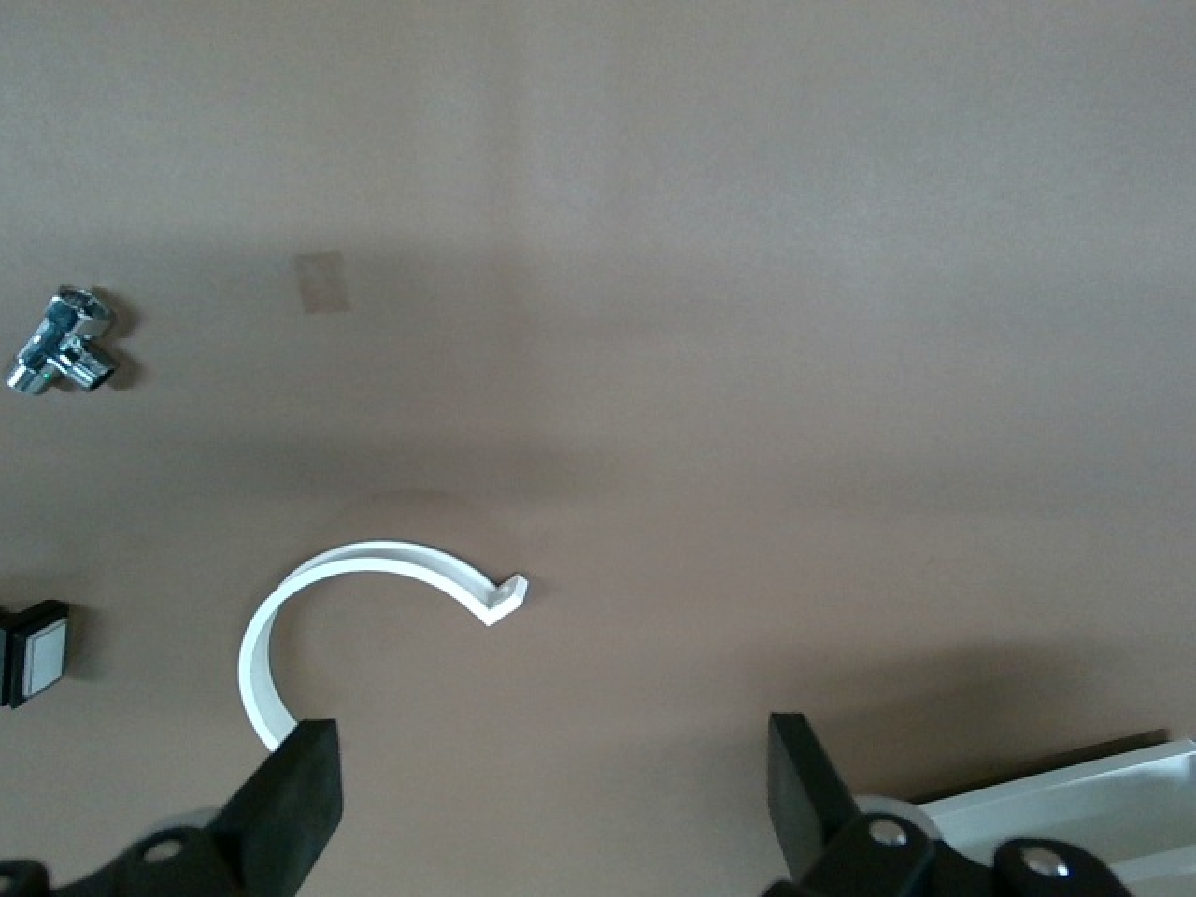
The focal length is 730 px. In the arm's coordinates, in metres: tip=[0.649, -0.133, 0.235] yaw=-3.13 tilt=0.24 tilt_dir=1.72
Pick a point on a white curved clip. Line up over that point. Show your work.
White curved clip: pixel (311, 576)
Spot straight below the gripper: (568, 429)
Error right in the picture ≈ -0.143 m
Error up in the picture ≈ -0.073 m
Picture right, in the arm's axes = (cos(yaw), sin(yaw)) = (cos(-3.13), sin(-3.13)) = (-1.000, -0.012)
Picture up, in the arm's axes = (-sin(yaw), cos(yaw)) = (0.012, -1.000)
Move = error right · picture right + error up · picture up = -0.143 · (-1.000, -0.012) + (-0.073) · (0.012, -1.000) = (0.142, 0.075) m
Goal = tip + move = (0.649, -0.133) + (0.142, 0.075) = (0.791, -0.058) m
Distance to move = √(0.142² + 0.075²) = 0.161 m
Already lined up (within 0.02 m)? 0.161 ≥ 0.02, so no
